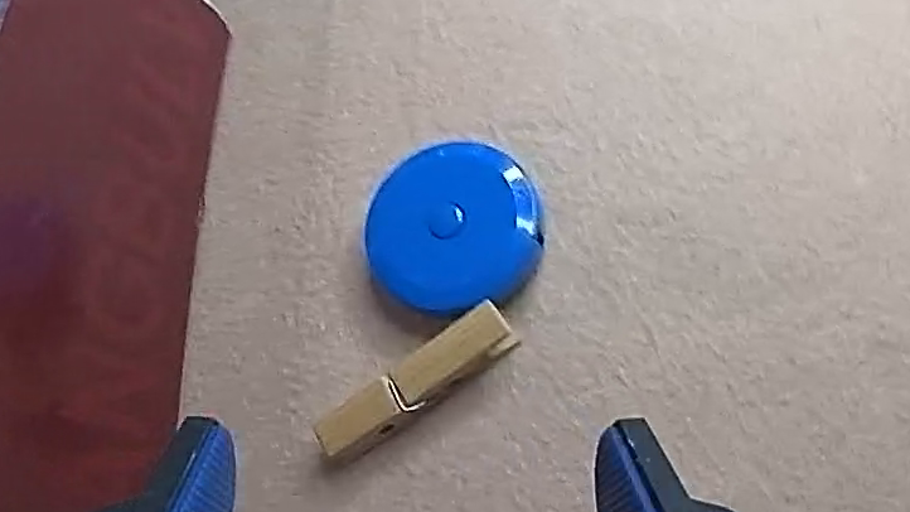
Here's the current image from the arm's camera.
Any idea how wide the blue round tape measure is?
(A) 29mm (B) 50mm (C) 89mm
B
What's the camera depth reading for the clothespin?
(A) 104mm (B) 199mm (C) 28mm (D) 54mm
B
